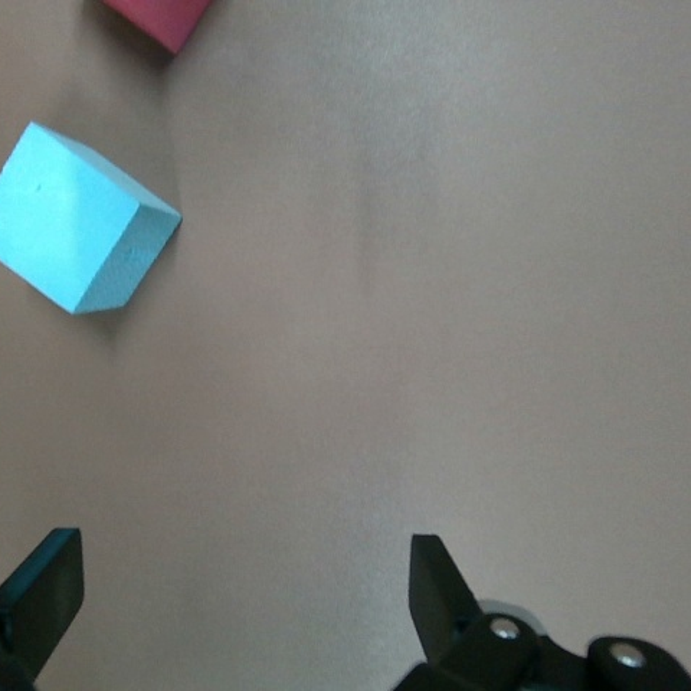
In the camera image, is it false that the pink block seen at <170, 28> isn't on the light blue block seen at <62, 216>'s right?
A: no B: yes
B: yes
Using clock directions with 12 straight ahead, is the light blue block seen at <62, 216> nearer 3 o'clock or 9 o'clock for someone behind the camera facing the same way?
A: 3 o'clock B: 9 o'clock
B: 9 o'clock
